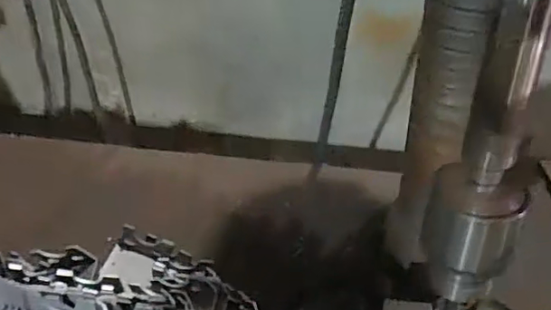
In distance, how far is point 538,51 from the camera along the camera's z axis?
222mm

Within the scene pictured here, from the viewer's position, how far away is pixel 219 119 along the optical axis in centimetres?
149.4

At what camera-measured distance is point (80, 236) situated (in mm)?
797

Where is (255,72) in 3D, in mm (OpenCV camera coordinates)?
(-42, -210, 1482)

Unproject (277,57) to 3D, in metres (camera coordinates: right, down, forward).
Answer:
(0.013, -0.246, 1.473)

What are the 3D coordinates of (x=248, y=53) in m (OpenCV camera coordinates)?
(-0.060, -0.255, 1.483)

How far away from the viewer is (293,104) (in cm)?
146.4

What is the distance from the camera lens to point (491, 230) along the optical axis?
26.2 centimetres

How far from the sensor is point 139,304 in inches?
19.64

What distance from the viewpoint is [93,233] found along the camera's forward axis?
0.802 m

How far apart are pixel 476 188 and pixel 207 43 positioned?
1284 millimetres

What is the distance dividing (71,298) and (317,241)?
0.357 m

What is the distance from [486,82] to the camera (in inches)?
9.31

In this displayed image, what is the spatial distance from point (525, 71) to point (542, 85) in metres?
1.096

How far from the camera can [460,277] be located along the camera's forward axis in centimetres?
28.9
